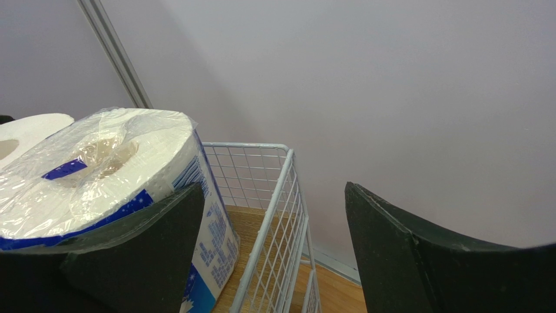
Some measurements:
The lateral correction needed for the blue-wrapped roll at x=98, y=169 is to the left.
